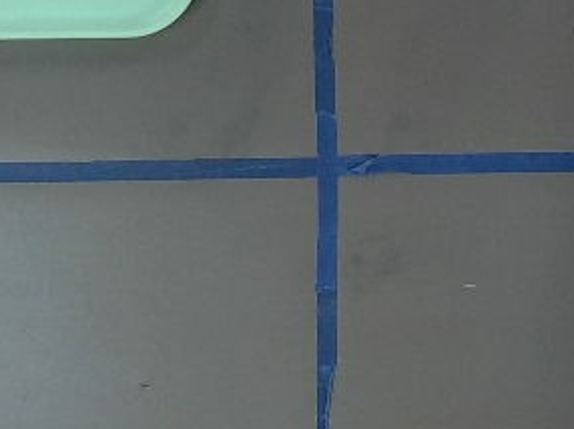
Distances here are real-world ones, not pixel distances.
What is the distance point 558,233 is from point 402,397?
11.4 cm

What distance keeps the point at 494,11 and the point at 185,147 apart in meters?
0.16

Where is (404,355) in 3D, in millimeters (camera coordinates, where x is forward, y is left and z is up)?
(469, -59, -71)

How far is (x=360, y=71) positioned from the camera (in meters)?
0.45

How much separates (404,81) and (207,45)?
96mm

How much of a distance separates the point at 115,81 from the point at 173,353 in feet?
0.45

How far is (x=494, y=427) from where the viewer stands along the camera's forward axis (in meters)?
0.48

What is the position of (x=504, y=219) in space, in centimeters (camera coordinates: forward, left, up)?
(46.2, -10.8, -0.2)

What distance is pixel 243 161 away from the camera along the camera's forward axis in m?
0.45

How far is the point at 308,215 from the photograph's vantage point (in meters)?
0.46

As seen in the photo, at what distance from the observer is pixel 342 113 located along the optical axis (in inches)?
17.80

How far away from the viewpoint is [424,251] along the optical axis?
0.46 m

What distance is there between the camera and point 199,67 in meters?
0.45

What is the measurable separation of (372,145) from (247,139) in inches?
2.39

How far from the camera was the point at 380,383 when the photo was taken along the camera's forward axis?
470mm

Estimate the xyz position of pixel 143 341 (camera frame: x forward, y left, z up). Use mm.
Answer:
(463, 71, -63)

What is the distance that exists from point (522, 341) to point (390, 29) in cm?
17.0

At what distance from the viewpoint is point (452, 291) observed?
1.528 feet
